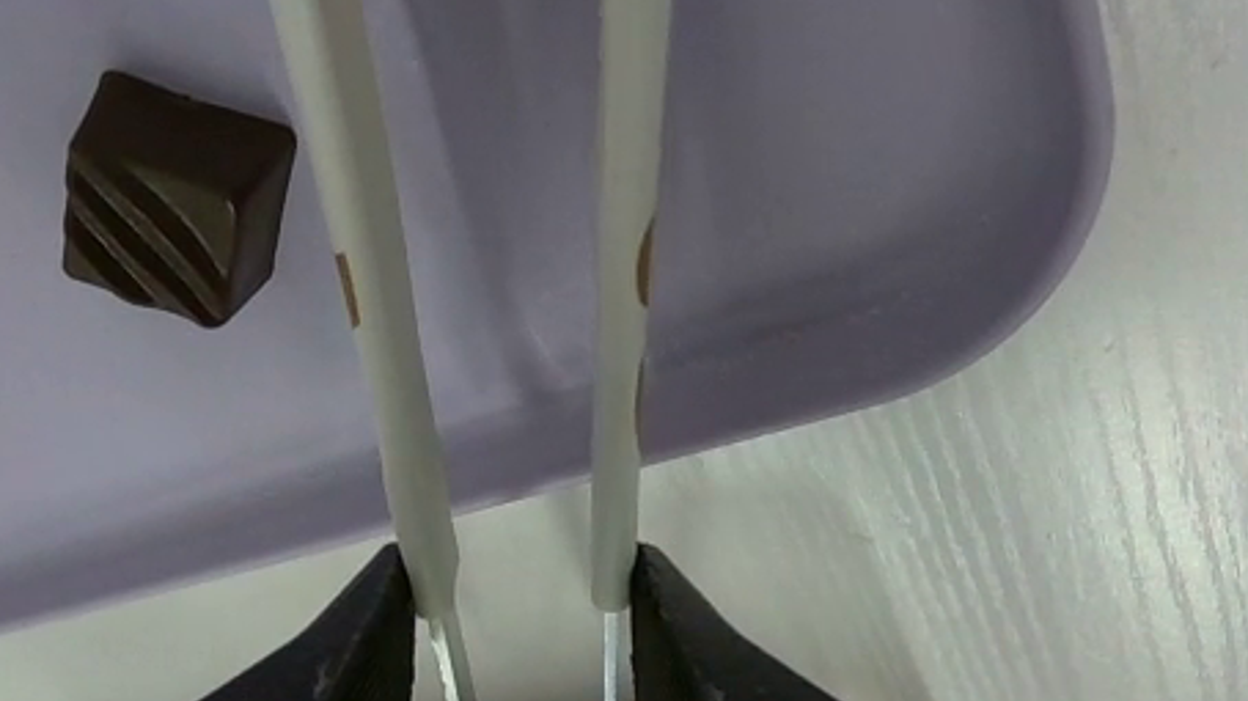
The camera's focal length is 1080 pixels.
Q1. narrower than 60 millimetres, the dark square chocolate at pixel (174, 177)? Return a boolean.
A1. true

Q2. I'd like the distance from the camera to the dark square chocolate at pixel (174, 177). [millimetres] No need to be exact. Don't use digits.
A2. one hundred thirty-three millimetres

